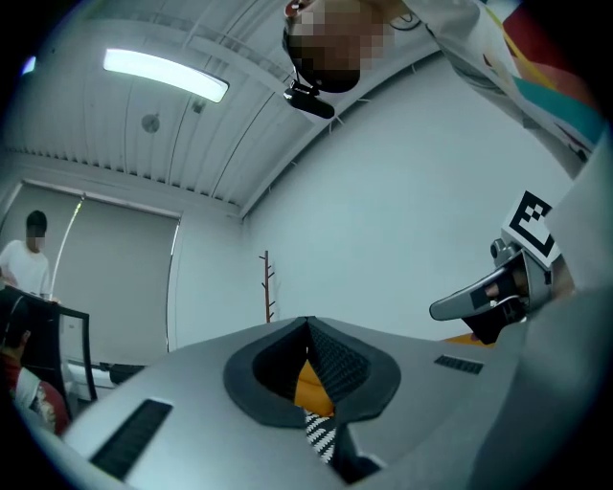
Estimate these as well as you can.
* **camera range to point (347, 240):** 1114 mm
* **sensor-to-point (290, 280) distance:** 1491 mm
* **point (356, 163) z-depth:** 1169 mm
